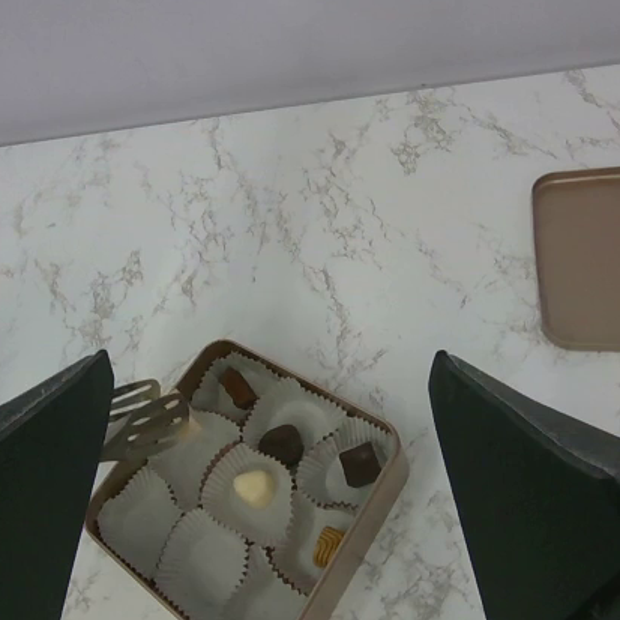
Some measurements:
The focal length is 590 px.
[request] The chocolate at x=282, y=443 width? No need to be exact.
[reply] It measures about 3 cm.
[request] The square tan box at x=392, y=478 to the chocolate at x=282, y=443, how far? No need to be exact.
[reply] Around 9 cm.
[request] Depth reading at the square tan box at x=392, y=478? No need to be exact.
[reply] 41 cm, roughly.
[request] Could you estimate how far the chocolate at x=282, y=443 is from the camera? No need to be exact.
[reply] The chocolate at x=282, y=443 sits about 46 cm away.
